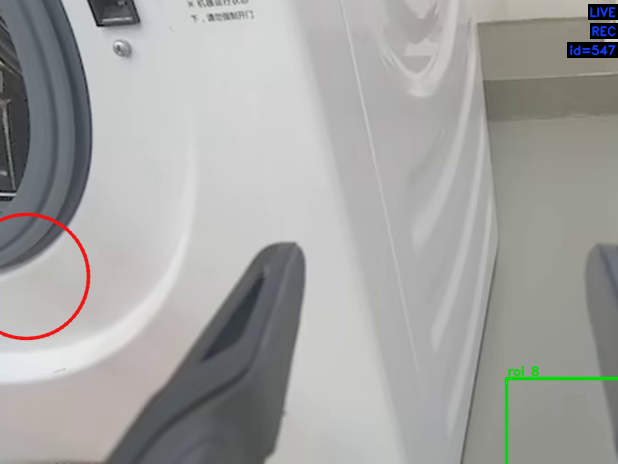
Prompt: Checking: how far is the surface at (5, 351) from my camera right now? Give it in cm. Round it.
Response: about 51 cm

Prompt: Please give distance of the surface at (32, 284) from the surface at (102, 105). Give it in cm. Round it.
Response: about 15 cm

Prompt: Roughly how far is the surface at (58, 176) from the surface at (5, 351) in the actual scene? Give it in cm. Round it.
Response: about 17 cm

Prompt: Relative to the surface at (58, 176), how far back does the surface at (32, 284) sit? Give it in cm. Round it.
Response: about 7 cm

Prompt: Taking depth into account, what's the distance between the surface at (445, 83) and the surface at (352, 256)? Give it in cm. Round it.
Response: about 22 cm

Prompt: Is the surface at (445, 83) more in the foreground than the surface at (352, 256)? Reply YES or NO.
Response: NO

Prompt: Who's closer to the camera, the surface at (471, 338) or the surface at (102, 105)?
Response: the surface at (102, 105)

